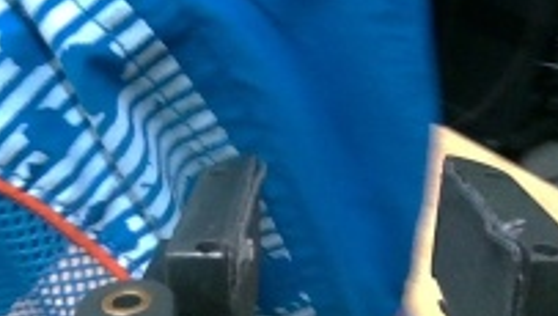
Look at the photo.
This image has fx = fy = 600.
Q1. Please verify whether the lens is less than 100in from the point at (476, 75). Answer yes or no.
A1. yes

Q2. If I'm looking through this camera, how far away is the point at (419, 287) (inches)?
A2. 18.8in, roughly.

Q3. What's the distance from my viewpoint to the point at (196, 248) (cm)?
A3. I'd say 7.1cm.

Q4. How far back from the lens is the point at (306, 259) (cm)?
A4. 12.9cm.

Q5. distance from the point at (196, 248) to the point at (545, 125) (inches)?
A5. Best guess: 81.7in.

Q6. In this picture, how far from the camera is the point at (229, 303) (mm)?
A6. I'd estimate 72mm.

